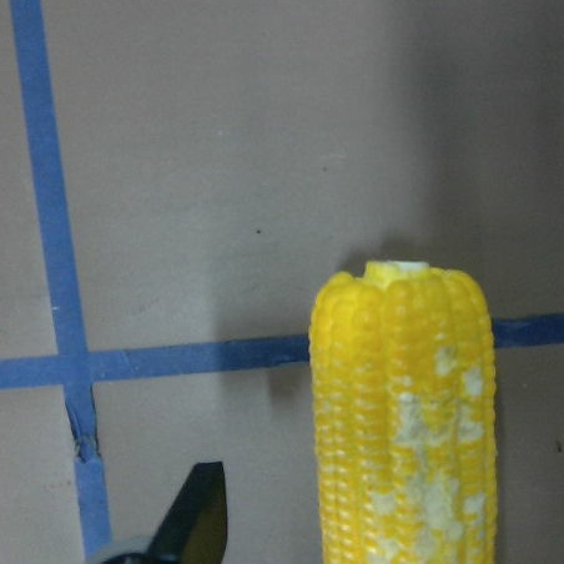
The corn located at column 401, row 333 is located 45 mm from the end effector's fingertips.
